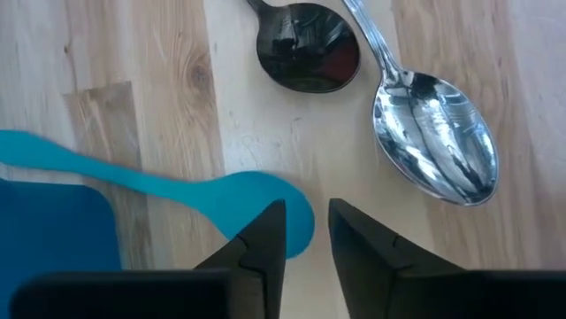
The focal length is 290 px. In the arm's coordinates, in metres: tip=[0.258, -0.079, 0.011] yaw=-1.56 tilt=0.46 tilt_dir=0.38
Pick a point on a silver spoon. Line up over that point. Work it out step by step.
Silver spoon: at (433, 134)
Going straight down, the gripper lands at: (315, 207)
Offset right in the picture ≈ 0.045 m
Offset up in the picture ≈ 0.030 m
Picture right, in the arm's axes = (cos(yaw), sin(yaw)) = (cos(-1.56), sin(-1.56)) = (0.011, -1.000)
Picture up, in the arm's axes = (-sin(yaw), cos(yaw)) = (1.000, 0.011)
Move = offset right × picture right + offset up × picture up = 0.045 × (0.011, -1.000) + 0.030 × (1.000, 0.011) = (0.030, -0.045) m
Goal = tip + move = (0.258, -0.079) + (0.030, -0.045) = (0.288, -0.124) m
Length of the move = √(0.030² + (-0.045)²) = 0.054 m
Already lined up (within 0.02 m)? 0.054 ≥ 0.02, so no
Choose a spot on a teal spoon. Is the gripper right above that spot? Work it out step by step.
Teal spoon: at (231, 198)
Going straight down, the gripper lands at: (315, 207)
Offset right in the picture ≈ -0.039 m
Offset up in the picture ≈ 0.003 m
Picture right, in the arm's axes = (cos(yaw), sin(yaw)) = (cos(-1.56), sin(-1.56)) = (0.011, -1.000)
Picture up, in the arm's axes = (-sin(yaw), cos(yaw)) = (1.000, 0.011)
Move = offset right × picture right + offset up × picture up = -0.039 × (0.011, -1.000) + 0.003 × (1.000, 0.011) = (0.003, 0.039) m
Goal = tip + move = (0.258, -0.079) + (0.003, 0.039) = (0.261, -0.040) m
Length of the move = √(0.003² + 0.039²) = 0.039 m
Lined up (within 0.02 m)? 0.039 ≥ 0.02, so no
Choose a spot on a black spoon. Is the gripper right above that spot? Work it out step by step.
Black spoon: at (307, 43)
Going straight down, the gripper lands at: (315, 207)
Offset right in the picture ≈ 0.000 m
Offset up in the picture ≈ 0.065 m
Picture right, in the arm's axes = (cos(yaw), sin(yaw)) = (cos(-1.56), sin(-1.56)) = (0.011, -1.000)
Picture up, in the arm's axes = (-sin(yaw), cos(yaw)) = (1.000, 0.011)
Move = offset right × picture right + offset up × picture up = 0.000 × (0.011, -1.000) + 0.065 × (1.000, 0.011) = (0.065, 0.001) m
Goal = tip + move = (0.258, -0.079) + (0.065, 0.001) = (0.323, -0.078) m
Length of the move = √(0.065² + 0.001²) = 0.065 m
Lined up (within 0.02 m)? 0.065 ≥ 0.02, so no
